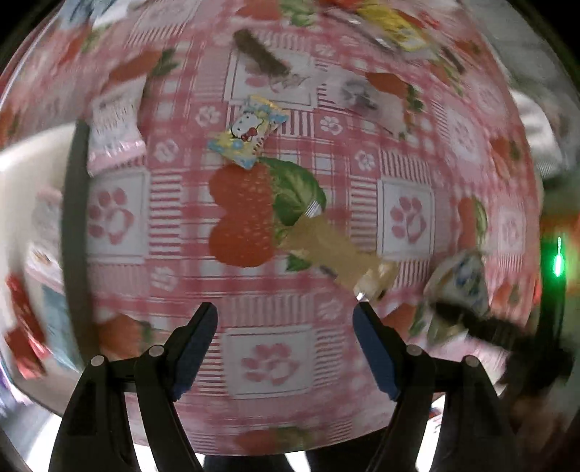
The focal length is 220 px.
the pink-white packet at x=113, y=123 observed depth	11.5 centimeters.
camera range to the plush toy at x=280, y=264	Not in this picture.
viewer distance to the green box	Not visible.
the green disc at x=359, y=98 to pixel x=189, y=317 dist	Not in this picture.
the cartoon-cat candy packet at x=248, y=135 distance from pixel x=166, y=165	6.6 centimeters.
